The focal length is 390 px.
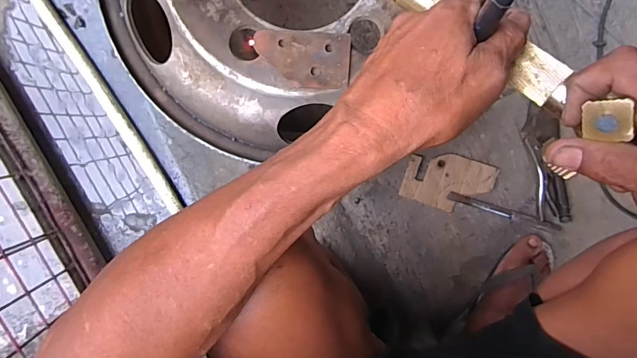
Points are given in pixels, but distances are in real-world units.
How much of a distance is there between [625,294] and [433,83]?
0.30 meters

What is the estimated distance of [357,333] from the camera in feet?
1.09

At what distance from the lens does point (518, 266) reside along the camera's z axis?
638mm

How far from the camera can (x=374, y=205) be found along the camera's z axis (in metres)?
0.66

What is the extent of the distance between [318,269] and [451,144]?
0.44m

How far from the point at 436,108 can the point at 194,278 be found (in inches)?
6.31

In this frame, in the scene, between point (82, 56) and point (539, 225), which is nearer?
point (82, 56)

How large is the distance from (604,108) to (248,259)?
20.8 centimetres

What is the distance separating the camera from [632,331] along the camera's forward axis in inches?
13.59

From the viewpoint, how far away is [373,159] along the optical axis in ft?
0.69

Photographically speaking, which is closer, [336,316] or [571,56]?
[336,316]

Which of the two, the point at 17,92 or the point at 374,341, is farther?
the point at 17,92

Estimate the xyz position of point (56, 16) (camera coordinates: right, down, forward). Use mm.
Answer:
(-392, -242, 585)

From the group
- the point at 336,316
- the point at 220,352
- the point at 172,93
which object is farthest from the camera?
the point at 172,93

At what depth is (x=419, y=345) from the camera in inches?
27.32

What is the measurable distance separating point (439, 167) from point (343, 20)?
1.086 feet

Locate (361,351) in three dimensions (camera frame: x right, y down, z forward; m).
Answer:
(0.037, 0.149, 0.339)

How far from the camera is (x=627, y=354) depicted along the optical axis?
0.35m

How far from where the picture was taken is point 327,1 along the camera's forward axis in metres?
0.60

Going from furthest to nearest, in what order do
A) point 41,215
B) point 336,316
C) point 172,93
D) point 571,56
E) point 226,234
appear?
point 571,56 > point 41,215 > point 172,93 > point 336,316 > point 226,234

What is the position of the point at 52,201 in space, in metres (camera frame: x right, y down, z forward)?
(-0.399, 0.034, 0.588)

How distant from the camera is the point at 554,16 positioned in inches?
24.47

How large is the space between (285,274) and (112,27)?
1.132 ft
